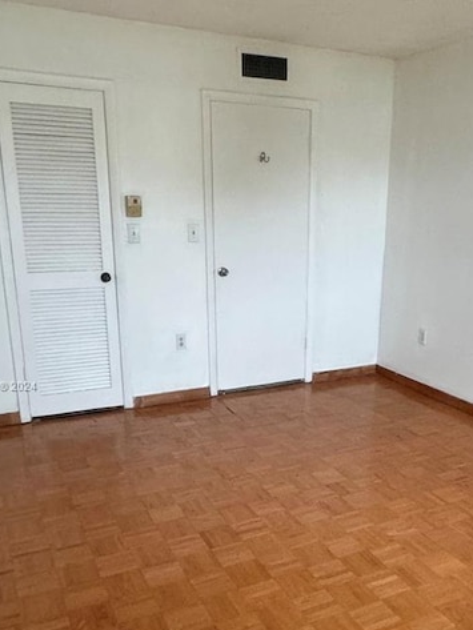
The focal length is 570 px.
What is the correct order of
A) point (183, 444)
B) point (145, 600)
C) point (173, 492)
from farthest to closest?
point (183, 444) → point (173, 492) → point (145, 600)

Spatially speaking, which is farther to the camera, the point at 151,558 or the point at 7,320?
the point at 7,320

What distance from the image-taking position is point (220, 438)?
3.40 meters

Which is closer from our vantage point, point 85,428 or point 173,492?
point 173,492

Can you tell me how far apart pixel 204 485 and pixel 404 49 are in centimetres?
318

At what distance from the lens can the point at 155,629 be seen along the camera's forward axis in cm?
181

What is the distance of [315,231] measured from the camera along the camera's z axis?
4278mm

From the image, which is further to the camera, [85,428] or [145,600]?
[85,428]

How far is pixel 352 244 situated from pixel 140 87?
1826 millimetres

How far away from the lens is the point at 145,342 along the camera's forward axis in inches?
154

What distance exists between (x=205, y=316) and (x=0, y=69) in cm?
180

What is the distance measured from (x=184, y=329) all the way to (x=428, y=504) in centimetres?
208

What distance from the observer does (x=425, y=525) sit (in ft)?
7.76

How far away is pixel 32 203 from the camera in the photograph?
3.55 m

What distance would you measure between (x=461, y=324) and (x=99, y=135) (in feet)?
8.44

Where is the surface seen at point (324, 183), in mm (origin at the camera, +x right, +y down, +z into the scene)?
(648, -935, 4269)

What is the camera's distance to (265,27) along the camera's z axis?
364 centimetres

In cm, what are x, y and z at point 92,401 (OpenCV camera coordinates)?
(-94, 59, 385)

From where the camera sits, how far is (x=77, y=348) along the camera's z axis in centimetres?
376

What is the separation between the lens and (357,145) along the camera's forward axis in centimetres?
433

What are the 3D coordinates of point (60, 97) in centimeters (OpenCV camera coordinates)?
(-98, -120, 354)

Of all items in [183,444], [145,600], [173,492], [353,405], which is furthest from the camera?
[353,405]

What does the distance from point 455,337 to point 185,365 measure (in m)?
1.88
